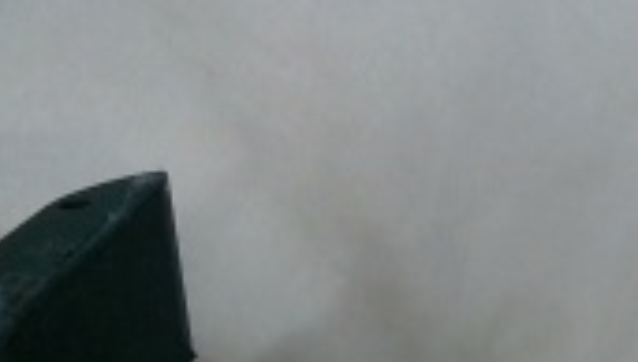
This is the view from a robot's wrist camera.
- Is pixel (x=233, y=24) out past 0.1 meters from the camera? True or false?
- True
- Under 0.18 meters from the camera, pixel (x=561, y=210)? True or false?
- True
- Tell me the distance from the camera to pixel (x=624, y=207).
- About 0.120 meters
- Measure how far pixel (x=408, y=50) and pixel (x=479, y=177) are from each other.
- About 0.032 meters
- Range to pixel (x=479, y=177)?
- About 0.126 meters
- Estimate the camera's range to pixel (x=408, y=50).
- About 0.147 meters
